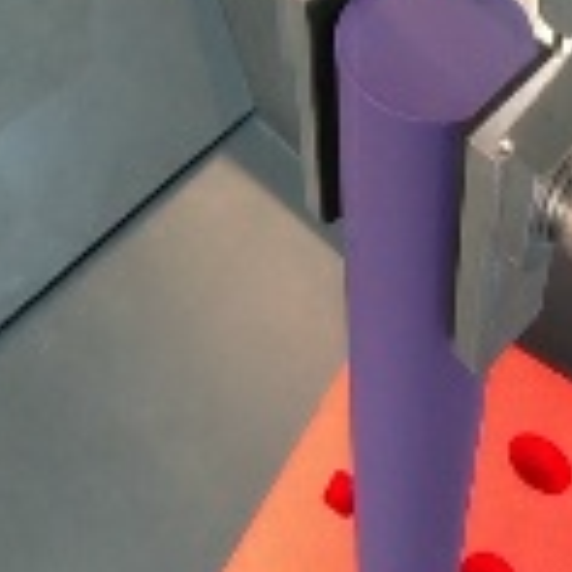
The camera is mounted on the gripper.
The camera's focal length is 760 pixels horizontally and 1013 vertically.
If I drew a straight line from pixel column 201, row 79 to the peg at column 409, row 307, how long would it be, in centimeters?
Roughly 49.5 cm in a straight line.
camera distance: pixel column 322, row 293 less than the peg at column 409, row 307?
no
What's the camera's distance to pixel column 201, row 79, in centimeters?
The camera is 61.5 cm from pixel column 201, row 79.
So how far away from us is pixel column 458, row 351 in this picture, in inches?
Close to 5.5 in.
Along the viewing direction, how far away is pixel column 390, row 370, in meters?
The depth is 0.155 m.
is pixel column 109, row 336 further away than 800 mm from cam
no
